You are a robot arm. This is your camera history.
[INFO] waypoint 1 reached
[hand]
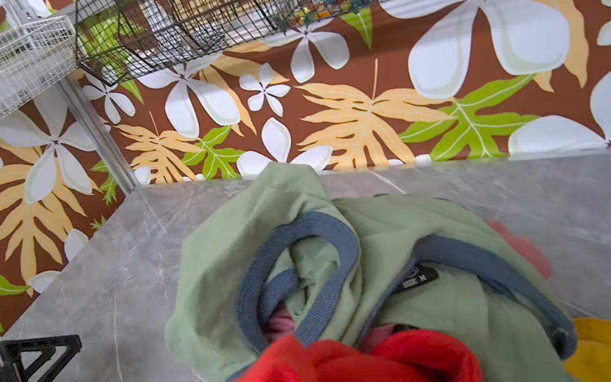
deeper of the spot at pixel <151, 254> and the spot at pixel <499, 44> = spot at pixel <151, 254>
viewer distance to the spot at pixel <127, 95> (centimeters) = 78.8
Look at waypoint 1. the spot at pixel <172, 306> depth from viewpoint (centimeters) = 53.9
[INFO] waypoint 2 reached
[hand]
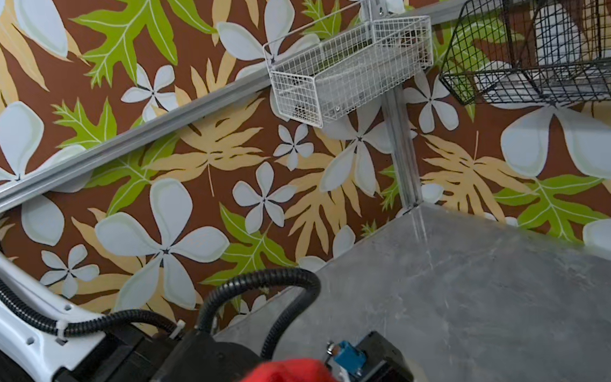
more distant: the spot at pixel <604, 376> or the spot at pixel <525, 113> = spot at pixel <525, 113>
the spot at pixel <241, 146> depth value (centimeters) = 73.5
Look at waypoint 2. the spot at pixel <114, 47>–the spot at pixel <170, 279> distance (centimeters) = 41.9
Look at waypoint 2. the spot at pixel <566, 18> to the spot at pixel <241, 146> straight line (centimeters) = 52.6
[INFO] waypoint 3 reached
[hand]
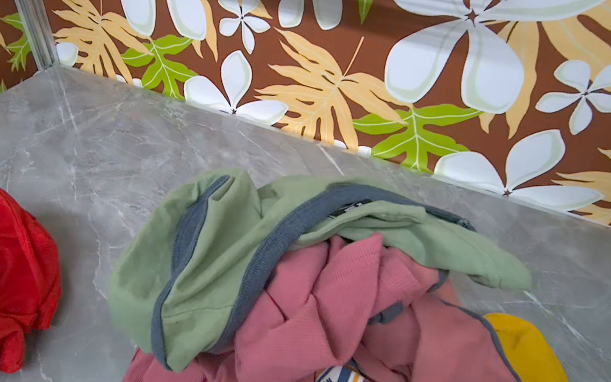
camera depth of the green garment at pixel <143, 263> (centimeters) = 24.9
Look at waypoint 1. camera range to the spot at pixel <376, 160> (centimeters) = 70.1
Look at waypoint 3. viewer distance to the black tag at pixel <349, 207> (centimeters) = 26.4
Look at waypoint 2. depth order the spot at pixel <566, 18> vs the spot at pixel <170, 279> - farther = spot at pixel <170, 279>
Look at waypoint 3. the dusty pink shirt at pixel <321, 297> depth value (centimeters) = 22.7
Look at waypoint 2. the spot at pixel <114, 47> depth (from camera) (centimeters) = 57.9
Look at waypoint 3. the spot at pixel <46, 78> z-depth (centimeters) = 70.8
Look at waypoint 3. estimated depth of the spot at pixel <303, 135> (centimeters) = 71.3
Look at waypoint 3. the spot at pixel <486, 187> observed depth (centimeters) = 66.4
